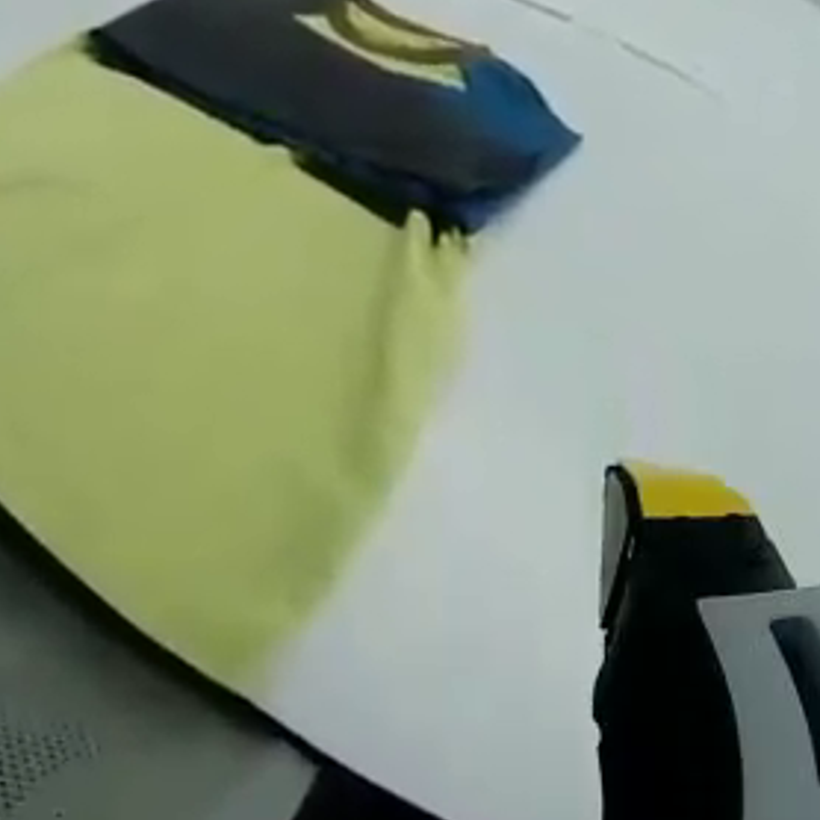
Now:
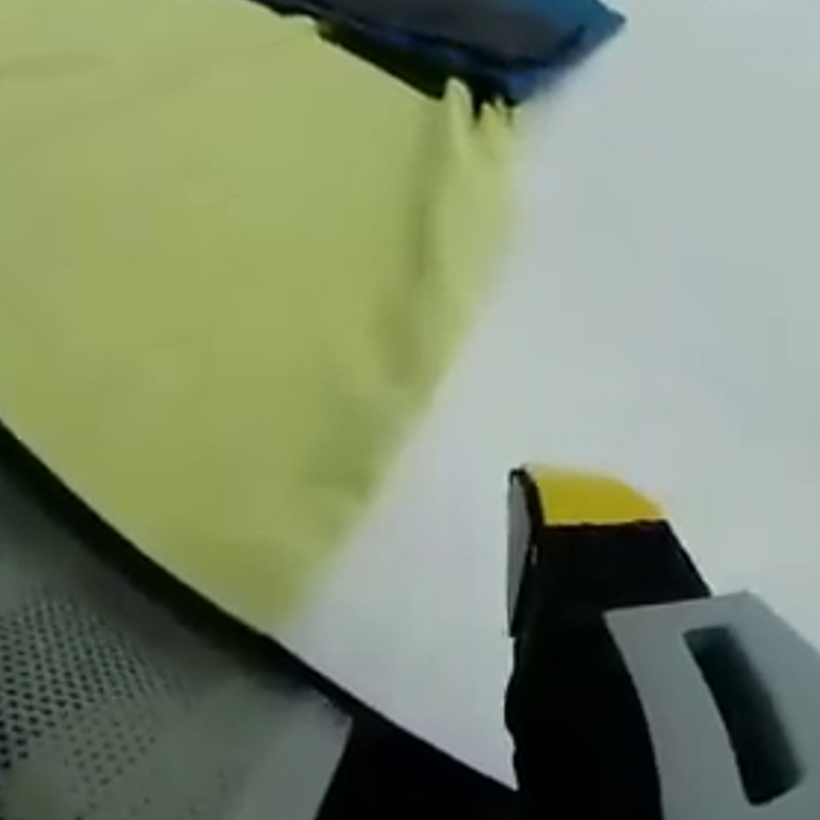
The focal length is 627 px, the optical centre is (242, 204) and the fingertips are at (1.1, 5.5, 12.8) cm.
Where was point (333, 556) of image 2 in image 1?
[300, 631]
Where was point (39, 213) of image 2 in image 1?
[39, 329]
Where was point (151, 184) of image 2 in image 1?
[140, 307]
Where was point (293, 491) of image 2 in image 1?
[263, 575]
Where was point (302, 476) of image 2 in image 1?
[270, 563]
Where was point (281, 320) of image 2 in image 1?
[254, 431]
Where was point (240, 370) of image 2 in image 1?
[218, 473]
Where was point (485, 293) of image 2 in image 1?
[437, 406]
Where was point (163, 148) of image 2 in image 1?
[151, 275]
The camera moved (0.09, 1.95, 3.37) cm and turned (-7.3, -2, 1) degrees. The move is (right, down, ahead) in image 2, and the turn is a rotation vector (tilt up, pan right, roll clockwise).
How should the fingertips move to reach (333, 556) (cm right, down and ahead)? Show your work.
Same point in image 1: (300, 631)
Lens distortion: too large to triangulate
Estimated depth ~ 16.1 cm
Right of the camera ~ 2.7 cm
Down from the camera ~ 10.3 cm
Offset = (right, down, depth) - fingertips = (2.7, 10.3, 16.1) - (1.1, 5.5, 12.8) = (1.6, 4.8, 3.3) cm
Between the fingers? no
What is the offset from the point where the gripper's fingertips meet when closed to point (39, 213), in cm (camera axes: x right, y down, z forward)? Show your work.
Same point in image 1: (39, 329)
Lens distortion: too large to triangulate
Estimated depth ~ 24.1 cm
Right of the camera ~ -8.1 cm
Down from the camera ~ 0.4 cm
Offset = (right, down, depth) - fingertips = (-8.1, 0.4, 24.1) - (1.1, 5.5, 12.8) = (-9.2, -5.1, 11.3) cm
Between the fingers? no
